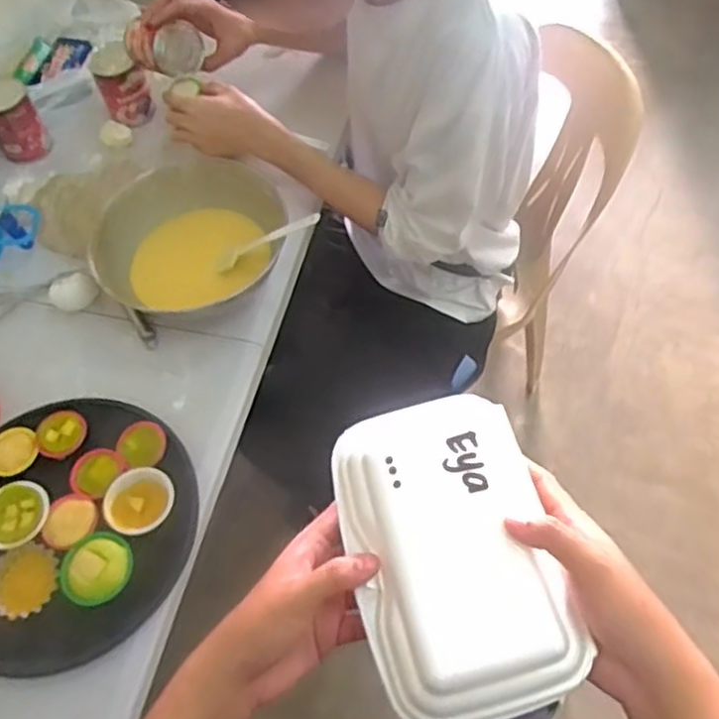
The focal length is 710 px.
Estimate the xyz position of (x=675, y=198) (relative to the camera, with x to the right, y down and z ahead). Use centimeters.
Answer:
(75.0, -38.1, 165.4)

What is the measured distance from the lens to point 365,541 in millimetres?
426

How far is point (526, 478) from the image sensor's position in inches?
16.80

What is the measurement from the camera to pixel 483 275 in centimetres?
105.1

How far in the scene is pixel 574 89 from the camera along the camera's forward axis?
1067 mm

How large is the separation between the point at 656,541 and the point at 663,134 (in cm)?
103.2

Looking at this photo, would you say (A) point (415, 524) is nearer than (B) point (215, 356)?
Yes

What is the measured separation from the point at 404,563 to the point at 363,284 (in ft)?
2.497

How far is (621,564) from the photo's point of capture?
0.381 meters

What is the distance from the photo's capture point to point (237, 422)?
32.02 inches

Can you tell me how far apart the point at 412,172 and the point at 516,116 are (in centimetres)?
13.9

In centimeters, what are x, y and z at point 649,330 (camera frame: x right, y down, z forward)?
(62.3, -6.2, 150.5)

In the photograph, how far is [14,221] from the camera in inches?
36.72

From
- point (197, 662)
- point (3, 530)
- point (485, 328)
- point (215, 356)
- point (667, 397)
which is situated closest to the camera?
point (197, 662)

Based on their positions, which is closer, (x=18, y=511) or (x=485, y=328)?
(x=18, y=511)

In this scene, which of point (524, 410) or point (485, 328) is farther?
point (524, 410)

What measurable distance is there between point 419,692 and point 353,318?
78.6 cm

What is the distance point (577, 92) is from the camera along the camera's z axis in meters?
1.061

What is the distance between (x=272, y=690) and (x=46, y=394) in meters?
0.529

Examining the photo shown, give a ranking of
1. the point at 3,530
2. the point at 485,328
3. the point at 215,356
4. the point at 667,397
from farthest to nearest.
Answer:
the point at 667,397
the point at 485,328
the point at 215,356
the point at 3,530

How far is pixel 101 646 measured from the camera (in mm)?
670

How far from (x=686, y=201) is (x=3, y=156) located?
1.489m

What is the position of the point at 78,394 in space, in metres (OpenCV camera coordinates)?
(-0.328, 0.040, 0.831)
